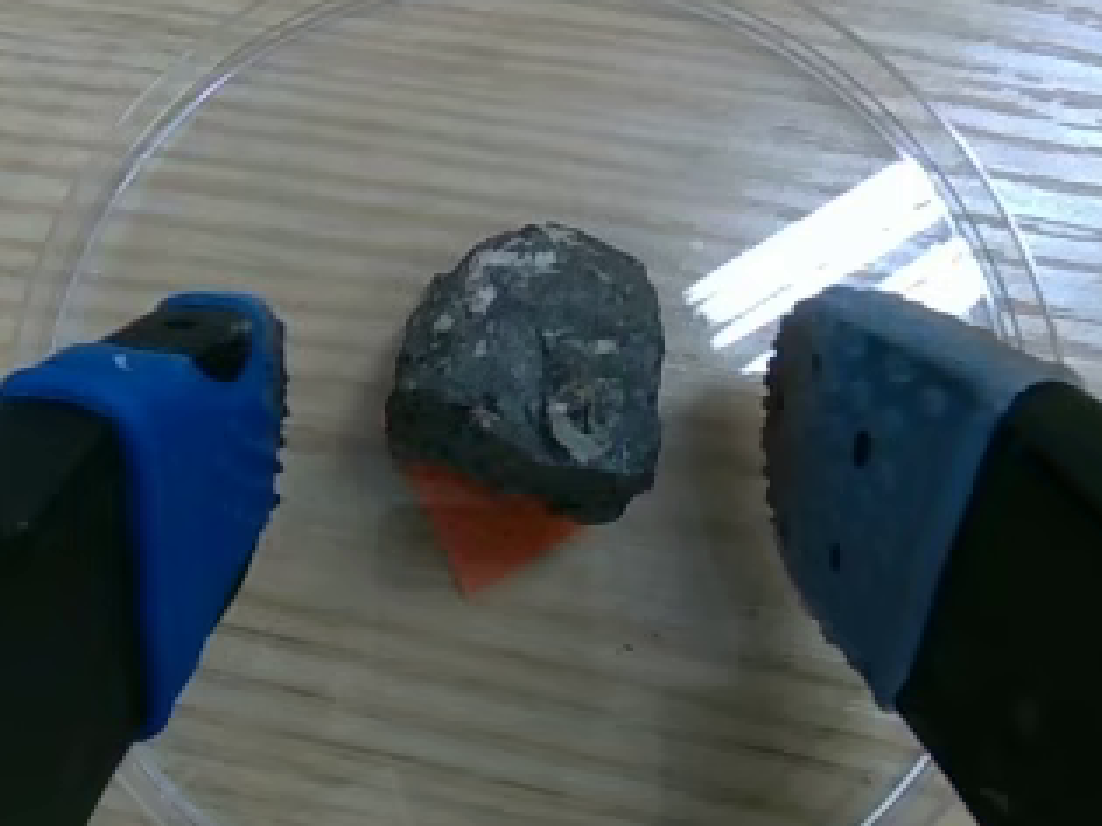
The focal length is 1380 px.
The mineral at (x=530, y=372) has a width of 2.2 cm.
By my estimate, the mineral at (x=530, y=372) is 11.2 cm from the camera.
